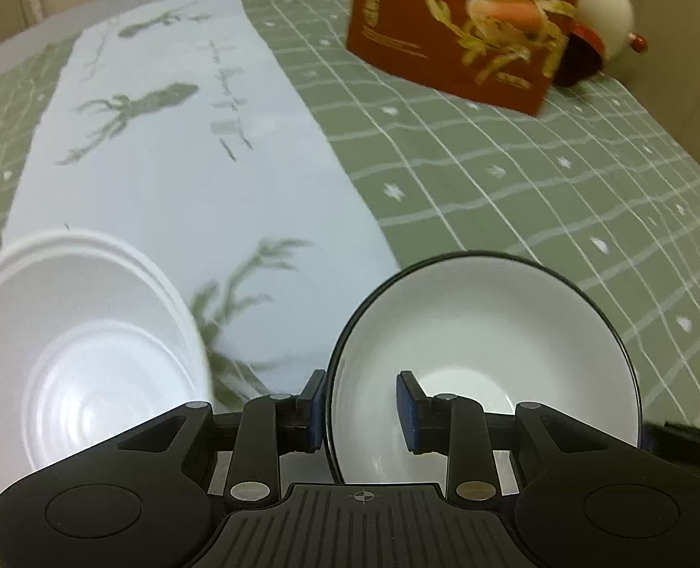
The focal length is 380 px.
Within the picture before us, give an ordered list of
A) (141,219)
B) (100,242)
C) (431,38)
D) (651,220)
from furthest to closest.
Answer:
(431,38) → (651,220) → (141,219) → (100,242)

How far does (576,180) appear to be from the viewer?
0.309m

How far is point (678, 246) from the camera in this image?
11.08 inches

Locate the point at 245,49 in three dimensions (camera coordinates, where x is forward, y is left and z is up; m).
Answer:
(0.393, 0.130, 0.286)

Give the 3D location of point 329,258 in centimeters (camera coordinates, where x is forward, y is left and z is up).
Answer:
(23.9, 1.3, 1.6)

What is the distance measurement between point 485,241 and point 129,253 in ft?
0.725

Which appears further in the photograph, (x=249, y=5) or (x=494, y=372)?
(x=249, y=5)

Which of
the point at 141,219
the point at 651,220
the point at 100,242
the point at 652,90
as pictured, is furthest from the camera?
the point at 652,90

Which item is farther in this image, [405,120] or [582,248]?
[405,120]

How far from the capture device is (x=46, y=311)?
0.151m

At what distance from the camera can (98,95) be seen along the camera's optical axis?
34.2 centimetres

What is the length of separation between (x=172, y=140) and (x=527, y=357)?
0.318 meters

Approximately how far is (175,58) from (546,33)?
0.432m

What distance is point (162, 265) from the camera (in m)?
0.228

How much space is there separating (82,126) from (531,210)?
0.446 meters

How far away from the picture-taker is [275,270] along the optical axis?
230mm

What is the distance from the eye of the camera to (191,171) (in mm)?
275

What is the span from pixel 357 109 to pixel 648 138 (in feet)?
1.369

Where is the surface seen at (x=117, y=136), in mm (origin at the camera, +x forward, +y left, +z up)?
(300, 225, 142)

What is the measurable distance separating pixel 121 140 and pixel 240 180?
0.148 m

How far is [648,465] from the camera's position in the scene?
52mm

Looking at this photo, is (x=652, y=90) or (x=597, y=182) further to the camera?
(x=652, y=90)

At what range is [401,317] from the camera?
157 millimetres
